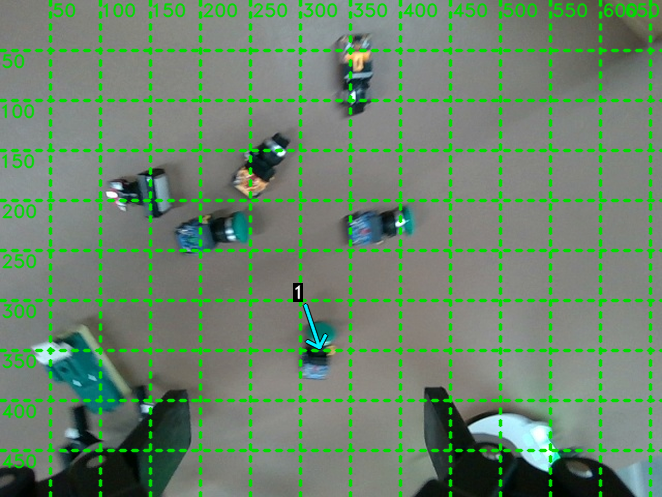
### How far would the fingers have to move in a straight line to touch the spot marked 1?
38 cm.

